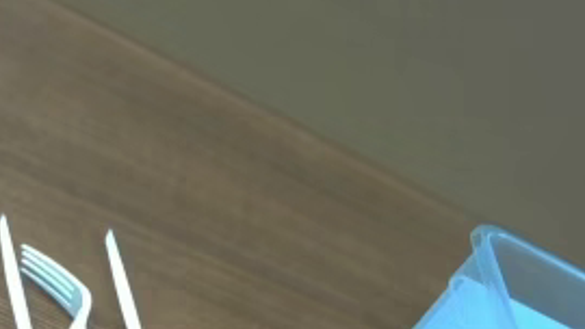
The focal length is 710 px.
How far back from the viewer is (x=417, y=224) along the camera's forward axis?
1.986 ft

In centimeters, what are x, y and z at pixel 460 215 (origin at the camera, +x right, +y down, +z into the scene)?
(14.8, 4.8, 66.1)

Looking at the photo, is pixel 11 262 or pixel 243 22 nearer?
pixel 11 262

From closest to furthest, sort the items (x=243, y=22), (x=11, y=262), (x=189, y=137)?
(x=11, y=262), (x=189, y=137), (x=243, y=22)

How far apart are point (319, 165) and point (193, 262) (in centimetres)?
21.7

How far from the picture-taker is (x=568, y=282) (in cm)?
41.0

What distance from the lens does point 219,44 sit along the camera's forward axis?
598 mm

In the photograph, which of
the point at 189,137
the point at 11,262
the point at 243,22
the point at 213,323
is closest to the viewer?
the point at 11,262

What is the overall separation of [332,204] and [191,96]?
0.471 feet

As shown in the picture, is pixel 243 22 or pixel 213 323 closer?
pixel 213 323

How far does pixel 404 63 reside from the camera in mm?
605

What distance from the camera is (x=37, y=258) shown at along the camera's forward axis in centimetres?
33.3

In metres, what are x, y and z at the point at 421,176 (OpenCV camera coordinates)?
(0.112, 0.012, 0.655)

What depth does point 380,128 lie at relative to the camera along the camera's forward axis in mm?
633

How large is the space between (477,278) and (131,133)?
245 millimetres

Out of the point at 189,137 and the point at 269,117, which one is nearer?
the point at 189,137

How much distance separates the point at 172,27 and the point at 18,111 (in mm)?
194

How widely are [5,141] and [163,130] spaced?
0.131 m

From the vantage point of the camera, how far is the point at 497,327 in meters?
0.338

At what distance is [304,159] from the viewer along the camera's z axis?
0.591 meters

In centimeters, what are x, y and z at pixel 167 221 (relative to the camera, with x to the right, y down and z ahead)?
(-7.6, 3.5, 42.0)

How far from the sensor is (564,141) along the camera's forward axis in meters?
0.636

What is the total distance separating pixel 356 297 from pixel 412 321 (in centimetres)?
4.6
